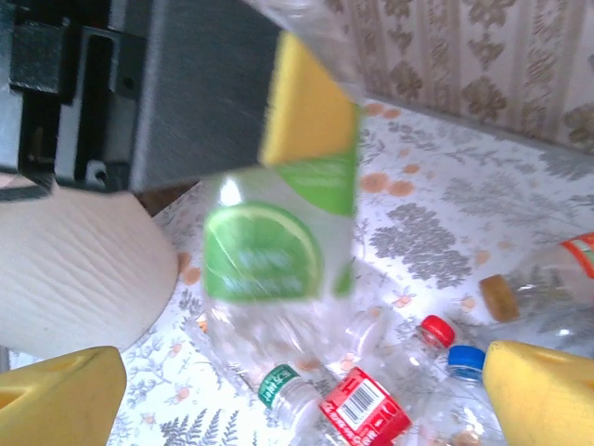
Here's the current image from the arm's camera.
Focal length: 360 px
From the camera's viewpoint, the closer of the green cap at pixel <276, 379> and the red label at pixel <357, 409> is the red label.
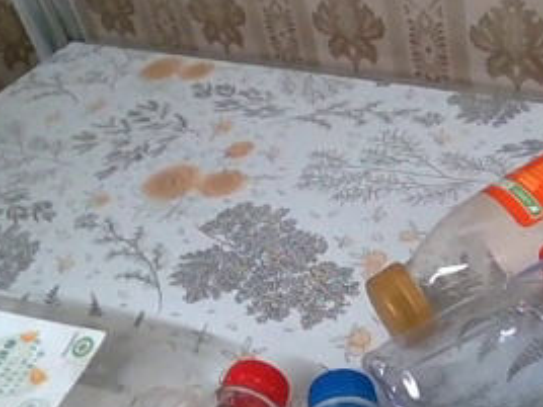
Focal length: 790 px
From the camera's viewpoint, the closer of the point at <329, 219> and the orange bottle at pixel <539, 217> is the orange bottle at pixel <539, 217>.
